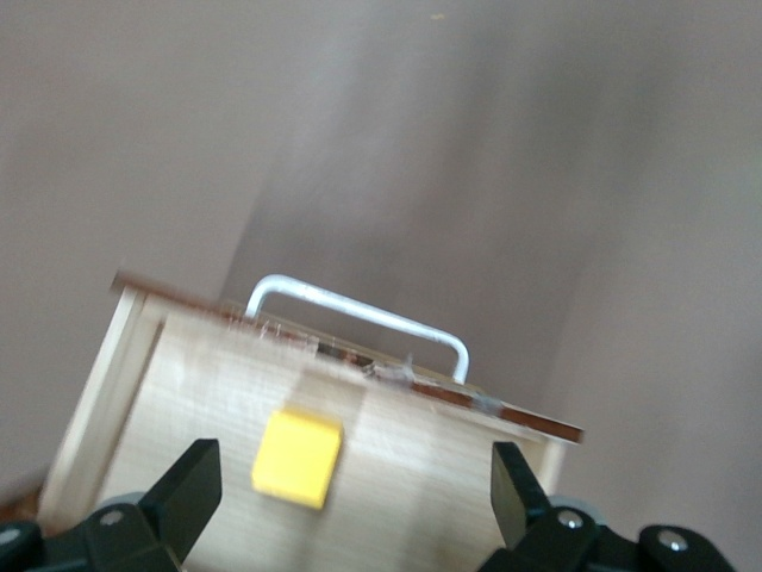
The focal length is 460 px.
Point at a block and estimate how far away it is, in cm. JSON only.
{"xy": [297, 457], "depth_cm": 31.2}
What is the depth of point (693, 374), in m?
0.486
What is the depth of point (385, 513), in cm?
33.5
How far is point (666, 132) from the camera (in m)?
0.499
